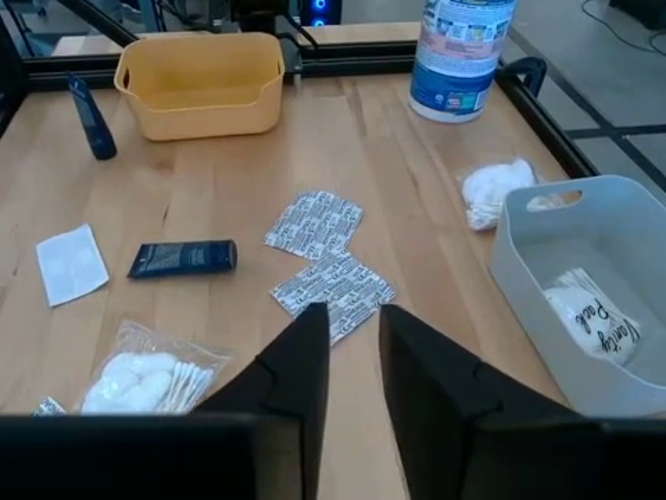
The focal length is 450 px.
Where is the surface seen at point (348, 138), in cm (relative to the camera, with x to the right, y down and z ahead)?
(2.0, -14.7, 59.3)

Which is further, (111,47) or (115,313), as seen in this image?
(111,47)

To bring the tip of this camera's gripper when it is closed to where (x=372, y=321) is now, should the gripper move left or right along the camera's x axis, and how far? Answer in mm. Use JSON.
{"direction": "right", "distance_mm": 29}

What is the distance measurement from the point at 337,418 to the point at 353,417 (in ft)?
0.039

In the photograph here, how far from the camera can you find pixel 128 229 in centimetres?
46.9

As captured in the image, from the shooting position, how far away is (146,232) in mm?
467

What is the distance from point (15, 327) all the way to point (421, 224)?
40.3 centimetres

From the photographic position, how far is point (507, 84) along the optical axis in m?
0.683

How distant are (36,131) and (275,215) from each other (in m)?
0.364

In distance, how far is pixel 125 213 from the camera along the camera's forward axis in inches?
19.15

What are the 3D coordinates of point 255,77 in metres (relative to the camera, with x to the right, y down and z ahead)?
(-0.113, -0.253, 0.653)

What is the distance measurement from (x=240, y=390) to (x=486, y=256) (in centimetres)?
43.7

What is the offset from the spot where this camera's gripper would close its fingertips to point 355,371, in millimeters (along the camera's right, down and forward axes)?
(12, 82, 265)

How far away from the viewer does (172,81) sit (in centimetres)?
63.2

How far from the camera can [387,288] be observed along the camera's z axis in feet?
1.419

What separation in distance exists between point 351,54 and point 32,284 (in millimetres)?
558

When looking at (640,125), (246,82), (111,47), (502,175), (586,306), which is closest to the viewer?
(586,306)

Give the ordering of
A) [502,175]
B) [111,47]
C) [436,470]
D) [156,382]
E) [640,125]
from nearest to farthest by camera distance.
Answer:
[436,470] → [156,382] → [502,175] → [111,47] → [640,125]

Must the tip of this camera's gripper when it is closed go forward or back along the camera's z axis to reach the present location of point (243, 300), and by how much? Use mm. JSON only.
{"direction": "forward", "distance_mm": 307}

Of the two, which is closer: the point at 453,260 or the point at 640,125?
the point at 453,260

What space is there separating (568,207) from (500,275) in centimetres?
9.8

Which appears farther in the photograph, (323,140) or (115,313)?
(323,140)

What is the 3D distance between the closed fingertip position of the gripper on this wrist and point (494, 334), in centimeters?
33.0

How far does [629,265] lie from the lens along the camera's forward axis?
17.35 inches

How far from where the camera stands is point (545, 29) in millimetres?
2966

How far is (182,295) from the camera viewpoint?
1.367 feet

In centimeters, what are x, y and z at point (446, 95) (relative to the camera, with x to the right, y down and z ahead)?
(14.8, -20.3, 59.4)
